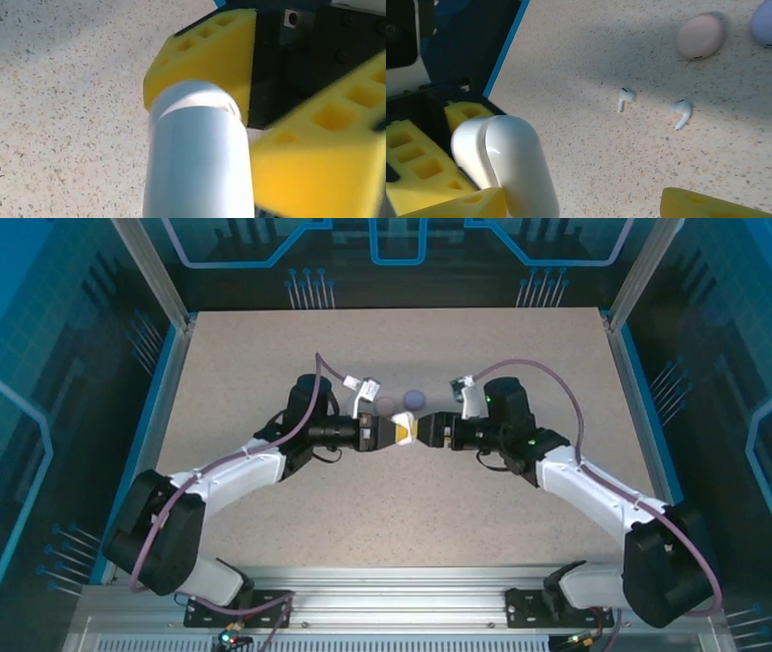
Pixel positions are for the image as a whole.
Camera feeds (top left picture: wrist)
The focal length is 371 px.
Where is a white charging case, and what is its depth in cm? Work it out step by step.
Location: (197, 195)
Edge pixels: (143, 208), (254, 208)
Size in the image = 254 - 143 = 111 px
Physical size ≈ 2.0 cm
Distance = focal length · physical size / size in the image = 371 · 2.0 / 111 = 6.7 cm
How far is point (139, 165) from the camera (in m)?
0.347
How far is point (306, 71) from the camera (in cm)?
17.6
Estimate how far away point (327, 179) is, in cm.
9.3
